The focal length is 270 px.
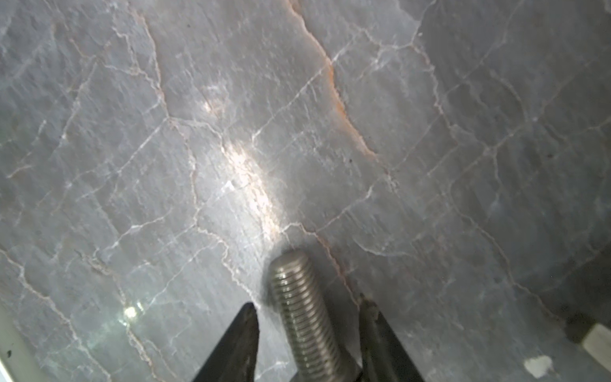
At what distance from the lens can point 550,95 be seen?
0.078 m

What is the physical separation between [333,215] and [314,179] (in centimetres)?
1.4

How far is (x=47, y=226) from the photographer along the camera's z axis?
0.378 ft

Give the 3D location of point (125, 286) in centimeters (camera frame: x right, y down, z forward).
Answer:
(-7.5, 3.7, 11.6)

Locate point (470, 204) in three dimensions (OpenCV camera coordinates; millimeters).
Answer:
(55, 4, 89)

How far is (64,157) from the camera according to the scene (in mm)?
106

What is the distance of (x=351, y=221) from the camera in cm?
9.6

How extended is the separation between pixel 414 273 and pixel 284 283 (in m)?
0.046

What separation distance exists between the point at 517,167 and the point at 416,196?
3.2cm

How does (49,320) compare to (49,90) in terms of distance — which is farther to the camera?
(49,320)

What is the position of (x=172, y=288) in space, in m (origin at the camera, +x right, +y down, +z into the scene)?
(-0.054, 0.037, 0.113)

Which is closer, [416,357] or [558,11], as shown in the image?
[558,11]

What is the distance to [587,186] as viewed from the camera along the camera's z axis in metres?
0.083

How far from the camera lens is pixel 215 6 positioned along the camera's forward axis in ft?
0.279

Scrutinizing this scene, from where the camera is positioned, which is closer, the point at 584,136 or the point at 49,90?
the point at 584,136

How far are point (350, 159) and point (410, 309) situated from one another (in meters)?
0.055

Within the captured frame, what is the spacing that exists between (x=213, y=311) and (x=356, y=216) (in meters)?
0.069

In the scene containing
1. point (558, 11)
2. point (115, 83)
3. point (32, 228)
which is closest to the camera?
point (558, 11)

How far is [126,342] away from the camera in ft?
0.404

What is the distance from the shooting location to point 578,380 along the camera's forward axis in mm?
98

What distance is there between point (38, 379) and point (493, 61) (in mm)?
226

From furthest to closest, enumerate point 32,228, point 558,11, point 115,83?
point 32,228 > point 115,83 > point 558,11

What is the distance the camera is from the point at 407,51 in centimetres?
8.0
